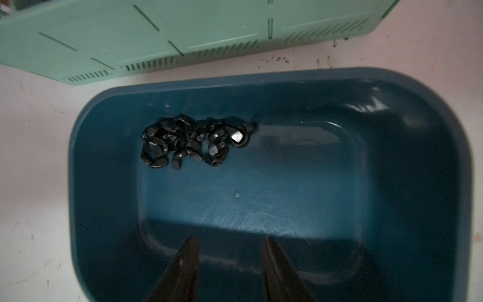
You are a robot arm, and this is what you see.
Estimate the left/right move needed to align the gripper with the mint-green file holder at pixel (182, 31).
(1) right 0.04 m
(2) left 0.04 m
(2)
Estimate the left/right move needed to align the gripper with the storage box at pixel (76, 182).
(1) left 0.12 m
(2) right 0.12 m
(1)
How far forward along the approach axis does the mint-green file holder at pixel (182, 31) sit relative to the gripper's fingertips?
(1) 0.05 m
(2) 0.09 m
(2)
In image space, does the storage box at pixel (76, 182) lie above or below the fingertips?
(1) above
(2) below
(1)
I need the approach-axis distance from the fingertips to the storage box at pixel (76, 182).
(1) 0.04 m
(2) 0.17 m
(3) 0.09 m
(1)
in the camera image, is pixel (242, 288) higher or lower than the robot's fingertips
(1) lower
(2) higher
(1)
